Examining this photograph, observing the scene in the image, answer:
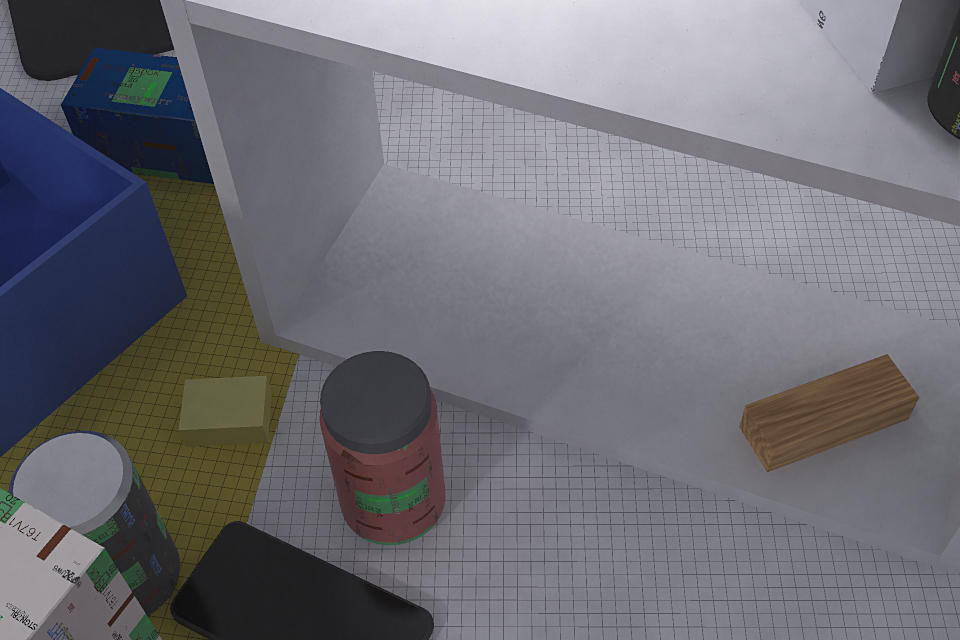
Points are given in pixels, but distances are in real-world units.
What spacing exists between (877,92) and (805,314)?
30.1 centimetres

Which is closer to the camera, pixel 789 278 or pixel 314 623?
pixel 314 623

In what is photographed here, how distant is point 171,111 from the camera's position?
2.883 ft

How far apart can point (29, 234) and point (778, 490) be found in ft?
1.893

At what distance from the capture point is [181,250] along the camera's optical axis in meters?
0.887

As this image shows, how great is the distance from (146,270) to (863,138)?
19.39 inches

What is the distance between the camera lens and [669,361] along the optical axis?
0.799m

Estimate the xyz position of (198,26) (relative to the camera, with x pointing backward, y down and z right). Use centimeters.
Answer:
(-61.1, -15.2, -14.5)

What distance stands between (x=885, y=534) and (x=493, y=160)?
16.17 inches

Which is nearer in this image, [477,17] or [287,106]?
[477,17]

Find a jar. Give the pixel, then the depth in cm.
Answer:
(383, 446), 64.3 cm

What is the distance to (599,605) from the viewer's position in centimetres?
71.1

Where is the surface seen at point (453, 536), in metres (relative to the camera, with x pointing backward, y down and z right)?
(-0.741, 0.136, -0.017)

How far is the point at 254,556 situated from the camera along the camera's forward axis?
727 mm

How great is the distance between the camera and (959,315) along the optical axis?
0.834 metres

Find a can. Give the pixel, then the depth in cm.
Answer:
(103, 508), 62.1 cm

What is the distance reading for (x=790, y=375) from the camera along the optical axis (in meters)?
0.789

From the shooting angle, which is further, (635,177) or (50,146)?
(635,177)

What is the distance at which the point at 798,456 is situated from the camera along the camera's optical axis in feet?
2.445
